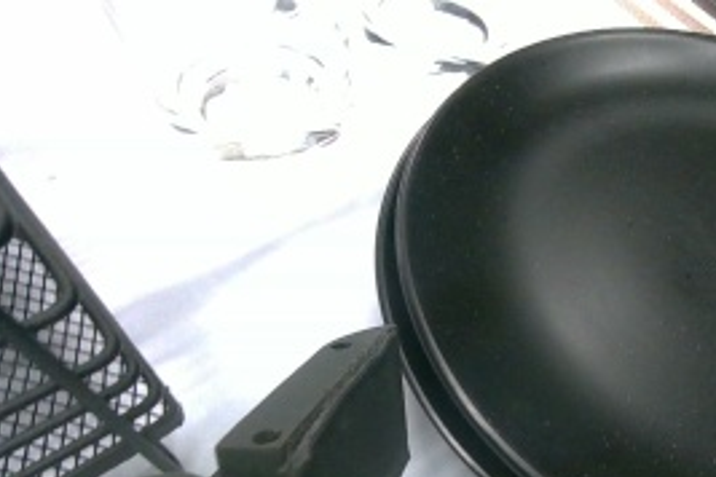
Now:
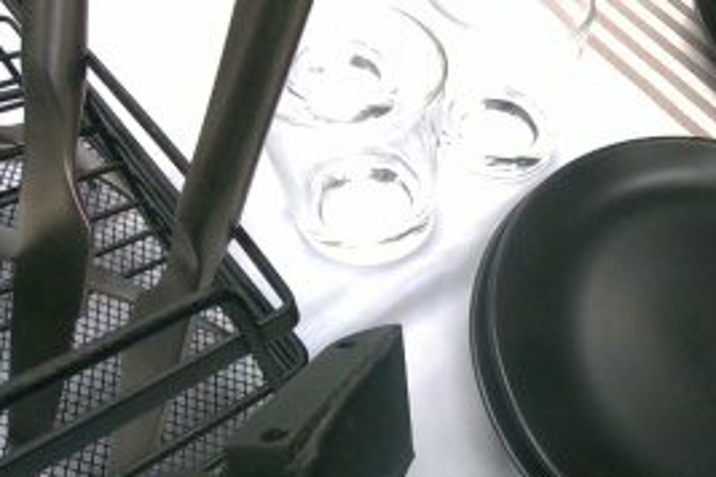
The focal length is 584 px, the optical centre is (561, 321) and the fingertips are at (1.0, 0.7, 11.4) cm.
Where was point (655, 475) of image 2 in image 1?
[626, 431]
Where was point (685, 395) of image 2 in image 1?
[667, 329]
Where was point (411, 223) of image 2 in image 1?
[317, 129]
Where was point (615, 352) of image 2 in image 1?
[575, 277]
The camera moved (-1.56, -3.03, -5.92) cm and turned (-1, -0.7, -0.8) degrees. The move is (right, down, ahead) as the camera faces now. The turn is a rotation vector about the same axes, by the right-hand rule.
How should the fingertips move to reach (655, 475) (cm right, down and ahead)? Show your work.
Match in image 1: (626, 431)
Lens distortion: small
Corrected for the turn = (626, 431) rotated by (1, 0.7, 0.8) degrees = (632, 422)
Shift in y = 422 - 475 = -53 px
Pixels from centre = 422 - 321 = 101 px
Depth = (focal length · move down - pixels from centre · move ahead) / shift = (584 · (-3.03) - 101 · (-5.92)) / (-53) = (-1769.52 - (-597.92)) / (-53) = -1171.6 / (-53) = 22.1 cm
Right of the camera = (x - centre x) · depth / focal length = (655 - 561) · 22.1 / 584 = 3.6 cm
Down from the camera = (y - centre y) · depth / focal length = (475 - 321) · 22.1 / 584 = 5.8 cm
From the fingertips = (right, down, depth) - fingertips = (3.6, 5.8, 22.1) - (1.0, 0.7, 11.4) = (2.6, 5.1, 10.7) cm
Between the fingers? no
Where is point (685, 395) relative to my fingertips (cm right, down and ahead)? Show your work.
Match in image 1: (667, 329)
Lens distortion: small
Corrected for the turn = (667, 329) rotated by (1, 0.7, 0.8) degrees = (674, 320)
Shift in y = 320 - 395 = -75 px
Pixels from centre = 320 - 321 = -1 px
Depth = (focal length · move down - pixels from centre · move ahead) / shift = (584 · (-3.03) - (-1) · (-5.92)) / (-75) = (-1769.52 - 5.92) / (-75) = -1775.44 / (-75) = 23.7 cm
Right of the camera = (x - centre x) · depth / focal length = (685 - 561) · 23.7 / 584 = 5.0 cm
Down from the camera = (y - centre y) · depth / focal length = (395 - 321) · 23.7 / 584 = 3.0 cm
From the fingertips = (right, down, depth) - fingertips = (5.0, 3.0, 23.7) - (1.0, 0.7, 11.4) = (4.0, 2.3, 12.3) cm
Between the fingers? no
